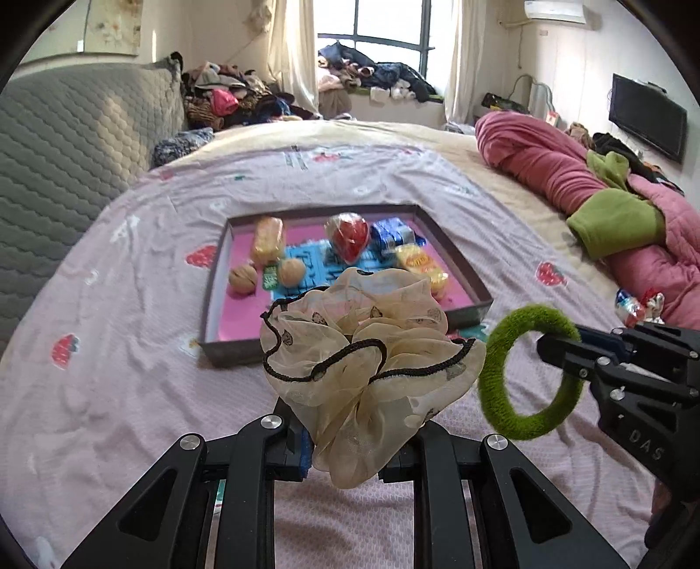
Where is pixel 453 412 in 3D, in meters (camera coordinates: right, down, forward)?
(0.091, 0.095, 0.202)

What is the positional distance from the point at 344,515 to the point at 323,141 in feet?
3.460

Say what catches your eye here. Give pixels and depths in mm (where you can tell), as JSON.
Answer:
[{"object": "cream chiffon scrunchie", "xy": [368, 350], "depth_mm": 85}, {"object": "bread roll", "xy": [268, 240], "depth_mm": 333}, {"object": "grey quilted headboard", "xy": [66, 144]}, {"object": "red wrapped fruit", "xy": [348, 238], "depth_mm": 318}, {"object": "pink strawberry-print sheet", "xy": [131, 306], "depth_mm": 270}, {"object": "shallow dark-rimmed tray", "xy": [464, 266], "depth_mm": 317}]

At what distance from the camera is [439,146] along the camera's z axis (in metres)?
0.943

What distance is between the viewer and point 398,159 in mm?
674

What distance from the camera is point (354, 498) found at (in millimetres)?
152

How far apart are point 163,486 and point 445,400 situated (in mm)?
87

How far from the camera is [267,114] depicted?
1.430 meters

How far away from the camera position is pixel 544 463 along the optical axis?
0.501 ft

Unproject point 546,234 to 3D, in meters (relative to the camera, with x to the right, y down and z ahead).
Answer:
(0.445, -0.146, 0.467)

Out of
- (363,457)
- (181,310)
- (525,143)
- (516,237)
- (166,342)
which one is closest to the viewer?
(363,457)

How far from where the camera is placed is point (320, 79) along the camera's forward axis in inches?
73.10

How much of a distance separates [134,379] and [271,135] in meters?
1.132

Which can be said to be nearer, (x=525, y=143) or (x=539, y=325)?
(x=539, y=325)

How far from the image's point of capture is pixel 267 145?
2.783 feet

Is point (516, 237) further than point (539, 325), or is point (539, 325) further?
point (516, 237)

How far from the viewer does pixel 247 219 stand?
1.227ft

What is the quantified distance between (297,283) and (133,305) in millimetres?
224
